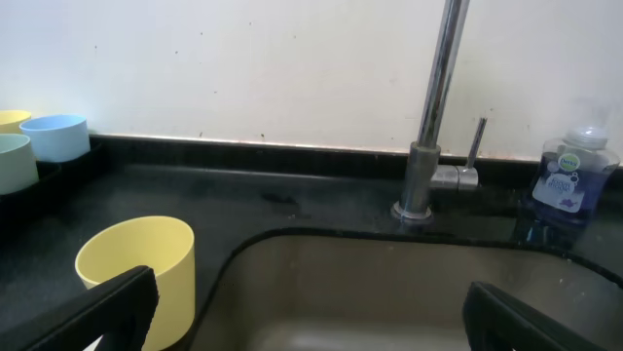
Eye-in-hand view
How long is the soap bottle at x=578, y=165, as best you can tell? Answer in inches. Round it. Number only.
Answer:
5
